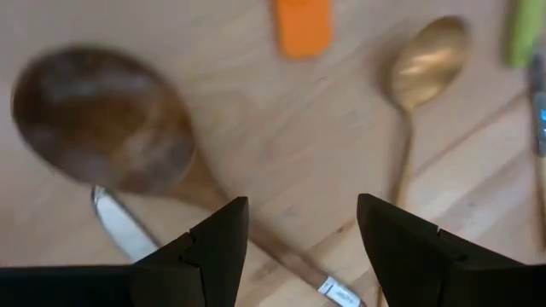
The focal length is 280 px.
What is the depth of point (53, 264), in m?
0.138
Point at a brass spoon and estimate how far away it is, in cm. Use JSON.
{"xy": [423, 51], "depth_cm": 16.1}
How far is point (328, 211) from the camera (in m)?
0.176
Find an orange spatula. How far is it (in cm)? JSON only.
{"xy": [304, 25], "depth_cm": 13.6}
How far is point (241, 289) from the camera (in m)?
0.172
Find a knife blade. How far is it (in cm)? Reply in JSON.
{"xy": [124, 226], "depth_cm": 13.9}
